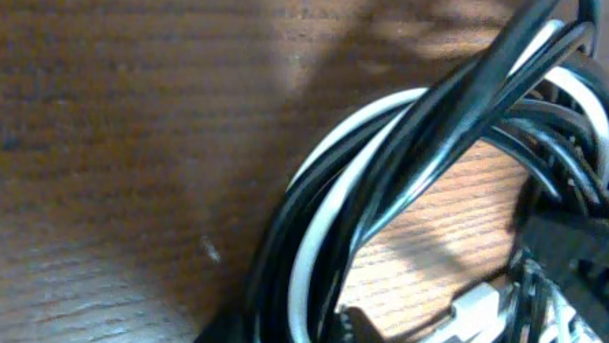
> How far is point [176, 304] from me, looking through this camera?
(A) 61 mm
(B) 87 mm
(B)
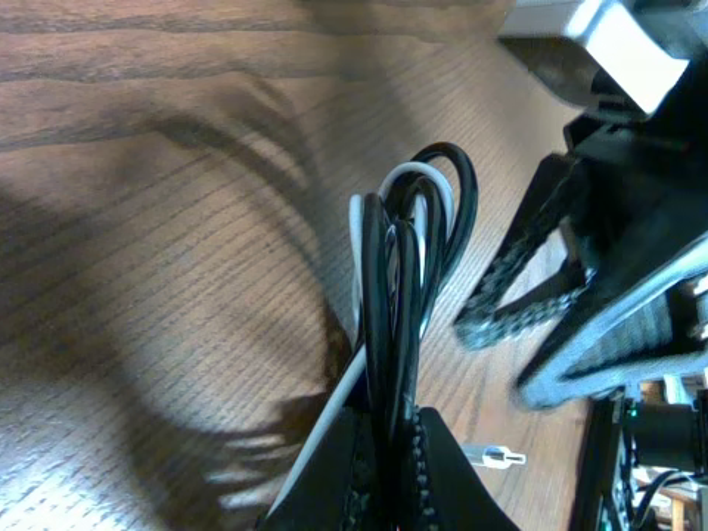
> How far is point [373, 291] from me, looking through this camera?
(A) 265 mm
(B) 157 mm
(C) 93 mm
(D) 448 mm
(C)
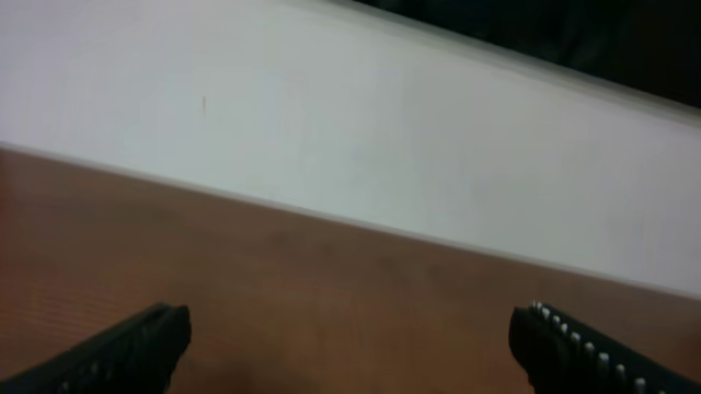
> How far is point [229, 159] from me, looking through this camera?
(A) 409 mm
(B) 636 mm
(B)
